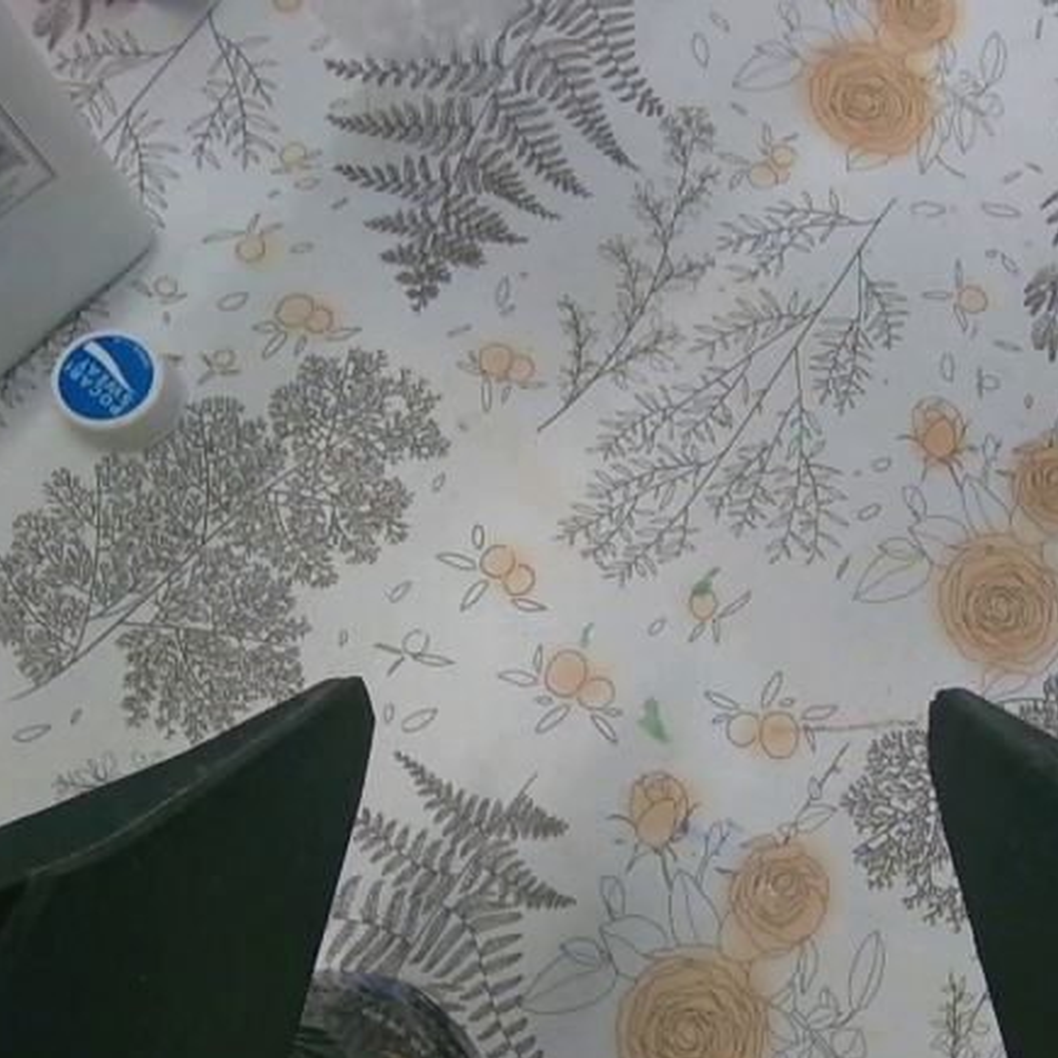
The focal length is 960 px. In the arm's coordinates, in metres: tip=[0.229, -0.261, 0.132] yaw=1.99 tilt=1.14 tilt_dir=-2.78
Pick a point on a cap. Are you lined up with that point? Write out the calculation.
Cap: at (120, 390)
Spot straight below the gripper: (601, 766)
Gap right in the image ≈ -0.130 m
Gap up in the image ≈ 0.094 m
Image right, in the arm's axes = (cos(yaw), sin(yaw)) = (cos(1.99), sin(1.99)) = (-0.407, 0.913)
Image up, in the arm's axes = (-sin(yaw), cos(yaw)) = (-0.913, -0.407)
Move = gap right × image right + gap up × image up = -0.130 × (-0.407, 0.913) + 0.094 × (-0.913, -0.407) = (-0.033, -0.157) m
Goal = tip + move = (0.229, -0.261) + (-0.033, -0.157) = (0.196, -0.418) m
Length of the move = √((-0.033)² + (-0.157)²) = 0.160 m
Lined up (within 0.02 m)? 0.160 ≥ 0.02, so no
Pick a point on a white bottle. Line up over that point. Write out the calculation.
White bottle: at (18, 217)
Spot straight below the gripper: (601, 766)
Gap right in the image ≈ -0.148 m
Gap up in the image ≈ 0.126 m
Image right, in the arm's axes = (cos(yaw), sin(yaw)) = (cos(1.99), sin(1.99)) = (-0.407, 0.913)
Image up, in the arm's axes = (-sin(yaw), cos(yaw)) = (-0.913, -0.407)
Move = gap right × image right + gap up × image up = -0.148 × (-0.407, 0.913) + 0.126 × (-0.913, -0.407) = (-0.055, -0.186) m
Goal = tip + move = (0.229, -0.261) + (-0.055, -0.186) = (0.174, -0.447) m
Length of the move = √((-0.055)² + (-0.186)²) = 0.194 m
Lined up to begin with (within 0.02 m)? 0.194 ≥ 0.02, so no
